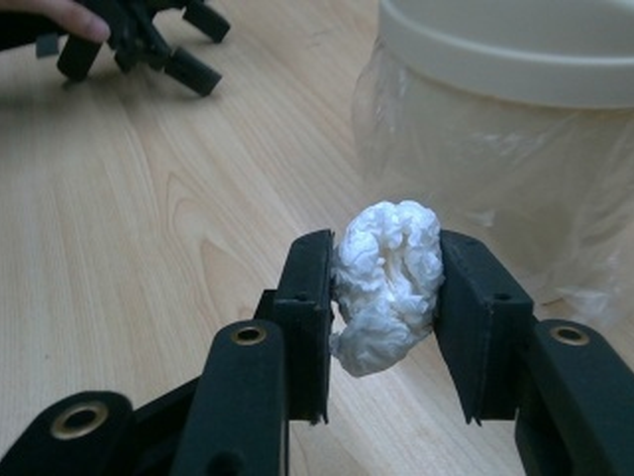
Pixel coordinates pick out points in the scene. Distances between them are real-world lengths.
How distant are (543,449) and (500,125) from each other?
101 millimetres

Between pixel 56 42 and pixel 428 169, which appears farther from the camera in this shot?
pixel 56 42

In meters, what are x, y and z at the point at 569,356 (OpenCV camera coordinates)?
(0.038, 0.018, 0.061)

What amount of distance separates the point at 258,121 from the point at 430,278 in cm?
27.8

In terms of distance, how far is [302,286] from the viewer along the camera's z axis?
7.9 cm

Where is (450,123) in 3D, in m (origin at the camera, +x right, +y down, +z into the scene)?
(0.046, -0.039, 0.144)

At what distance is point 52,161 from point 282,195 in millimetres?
181

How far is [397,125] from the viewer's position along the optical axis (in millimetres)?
166

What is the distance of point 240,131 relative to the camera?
1.102 feet

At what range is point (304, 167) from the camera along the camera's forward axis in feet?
0.990

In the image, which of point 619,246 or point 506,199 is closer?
point 506,199

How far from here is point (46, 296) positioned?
250 millimetres

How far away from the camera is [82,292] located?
9.83 inches

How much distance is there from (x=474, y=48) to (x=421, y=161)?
1.86 inches

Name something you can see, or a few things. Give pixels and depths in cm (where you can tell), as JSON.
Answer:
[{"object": "crumpled white tissue wad", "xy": [385, 284], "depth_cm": 9.3}, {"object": "small cream bin", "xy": [571, 60], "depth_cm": 11.2}, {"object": "clear plastic liner", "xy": [563, 187]}]

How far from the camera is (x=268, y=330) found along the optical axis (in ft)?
0.231

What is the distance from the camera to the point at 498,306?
0.232 ft

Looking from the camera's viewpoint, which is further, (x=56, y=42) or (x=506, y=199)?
(x=56, y=42)
